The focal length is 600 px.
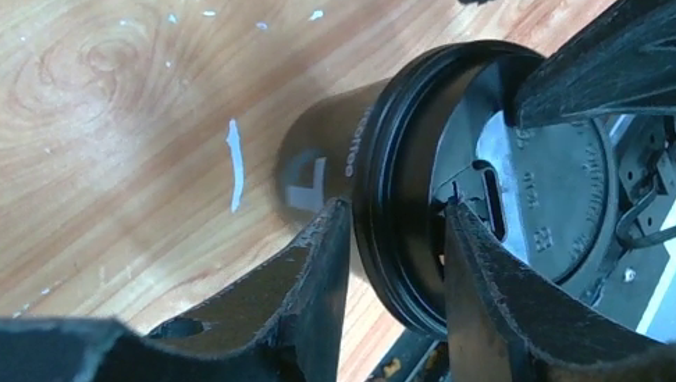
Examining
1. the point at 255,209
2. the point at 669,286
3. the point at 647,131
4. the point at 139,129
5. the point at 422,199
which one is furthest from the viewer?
the point at 669,286

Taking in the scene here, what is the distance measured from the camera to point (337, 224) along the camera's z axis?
12.5 centimetres

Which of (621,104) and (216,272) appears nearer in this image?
(621,104)

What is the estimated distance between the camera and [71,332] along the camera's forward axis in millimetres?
36

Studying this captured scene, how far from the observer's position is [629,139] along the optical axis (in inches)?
14.81

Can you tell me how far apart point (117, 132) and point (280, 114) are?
61mm

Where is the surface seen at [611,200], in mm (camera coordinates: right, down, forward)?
(83, 3, 175)

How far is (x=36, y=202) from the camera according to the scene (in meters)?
0.19

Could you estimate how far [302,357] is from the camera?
7.6 centimetres

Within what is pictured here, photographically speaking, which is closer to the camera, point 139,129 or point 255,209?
point 139,129

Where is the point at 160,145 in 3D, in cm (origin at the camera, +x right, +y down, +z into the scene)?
(-6.0, -1.6, 21.3)

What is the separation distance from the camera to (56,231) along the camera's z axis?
19.6cm

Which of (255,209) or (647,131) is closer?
(255,209)

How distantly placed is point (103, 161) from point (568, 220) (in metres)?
0.15

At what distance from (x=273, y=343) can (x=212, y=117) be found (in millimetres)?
163

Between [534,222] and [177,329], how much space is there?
0.11 meters

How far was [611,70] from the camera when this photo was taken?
0.14 meters

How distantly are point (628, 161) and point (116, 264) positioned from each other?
0.31m

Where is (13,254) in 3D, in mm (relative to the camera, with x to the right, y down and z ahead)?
(-95, 18, 190)

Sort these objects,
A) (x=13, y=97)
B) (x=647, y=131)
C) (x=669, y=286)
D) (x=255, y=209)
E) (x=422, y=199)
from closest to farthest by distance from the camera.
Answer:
(x=422, y=199) < (x=13, y=97) < (x=255, y=209) < (x=647, y=131) < (x=669, y=286)

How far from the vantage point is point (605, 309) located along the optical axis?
1.207ft

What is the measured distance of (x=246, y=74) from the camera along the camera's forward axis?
230mm

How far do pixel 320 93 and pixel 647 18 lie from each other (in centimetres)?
14.6
